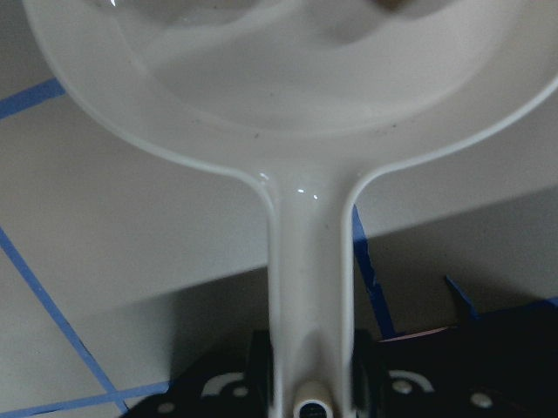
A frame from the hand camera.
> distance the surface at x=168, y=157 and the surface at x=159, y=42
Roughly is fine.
Around 6 centimetres.
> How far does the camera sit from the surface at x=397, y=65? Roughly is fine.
Around 19 centimetres.
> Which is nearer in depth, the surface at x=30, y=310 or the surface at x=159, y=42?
The surface at x=159, y=42.
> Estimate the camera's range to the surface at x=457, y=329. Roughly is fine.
Around 27 centimetres.
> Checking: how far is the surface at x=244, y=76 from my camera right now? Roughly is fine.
Around 19 centimetres.
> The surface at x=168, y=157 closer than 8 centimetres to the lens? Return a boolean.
False
